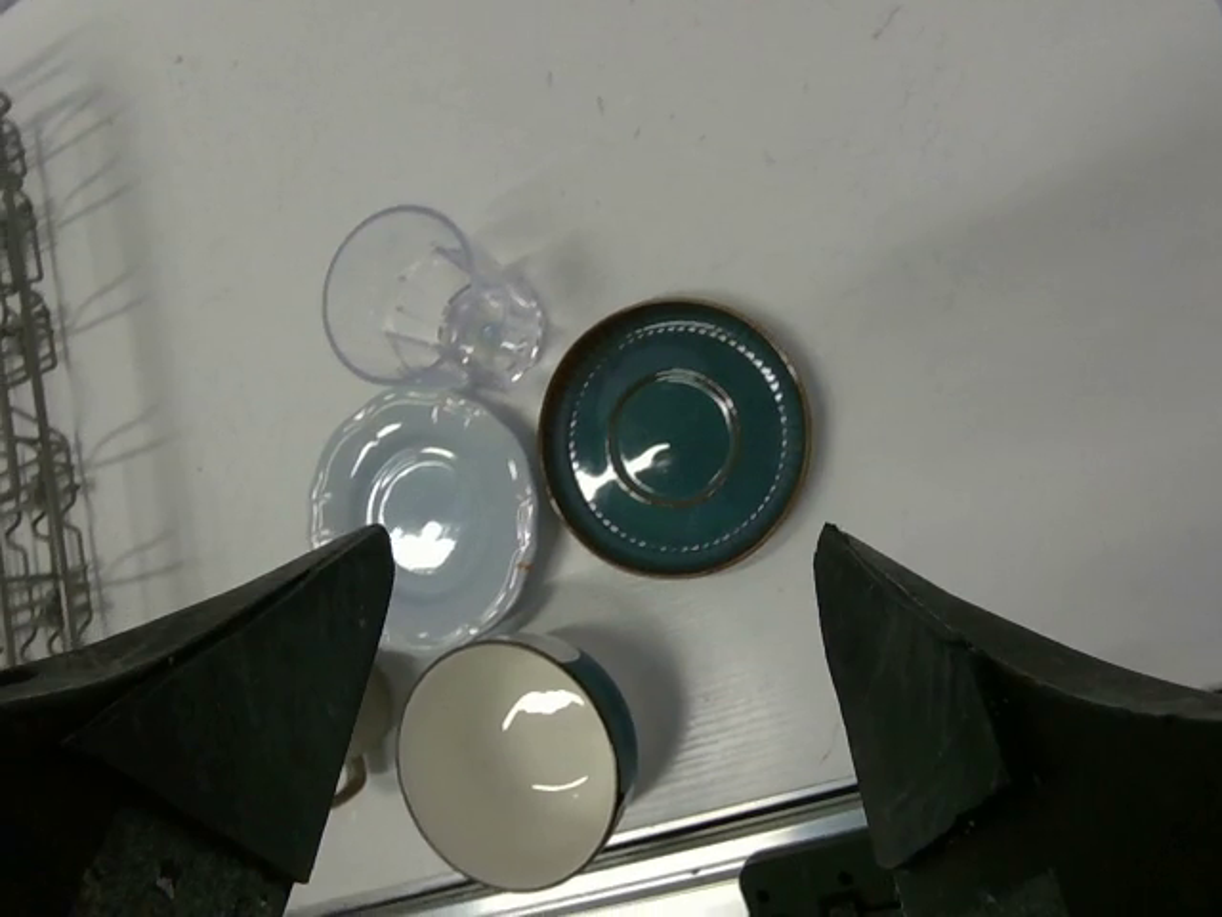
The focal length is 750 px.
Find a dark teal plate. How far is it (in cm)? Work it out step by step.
Position in the image: (673, 425)
Edges: (675, 300), (675, 575)
Span in pixels = 575 − 300 = 275 px
True span ≈ 13.8 cm
Distance = focal length × true span ÷ span in pixels = 750 × 13.8 ÷ 275 = 37.6 cm
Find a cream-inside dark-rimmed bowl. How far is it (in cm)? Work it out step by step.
Position in the image: (516, 734)
Edges: (402, 781), (634, 745)
Span in pixels = √((634 − 402)² + (781 − 745)²) = 235 px
True span ≈ 11.4 cm
Distance = focal length × true span ÷ span in pixels = 750 × 11.4 ÷ 235 = 36.4 cm
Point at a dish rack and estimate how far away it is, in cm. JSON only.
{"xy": [44, 572], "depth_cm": 52.2}
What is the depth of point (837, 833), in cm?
35.0
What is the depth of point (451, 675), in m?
0.355
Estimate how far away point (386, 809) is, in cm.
43.1
